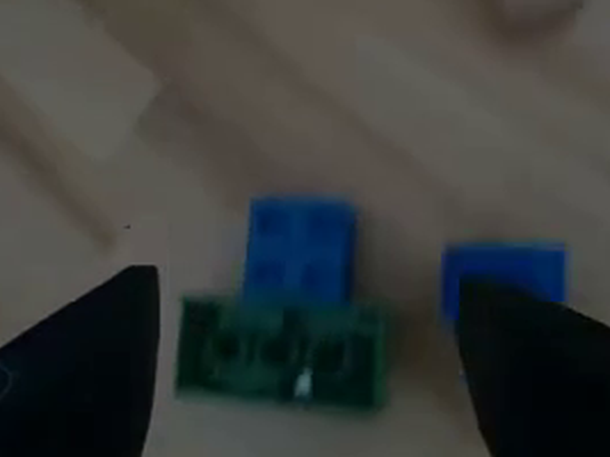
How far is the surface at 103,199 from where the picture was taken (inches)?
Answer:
10.7
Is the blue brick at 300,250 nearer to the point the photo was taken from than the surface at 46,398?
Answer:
nope
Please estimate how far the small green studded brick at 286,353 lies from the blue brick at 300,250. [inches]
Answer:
1.2
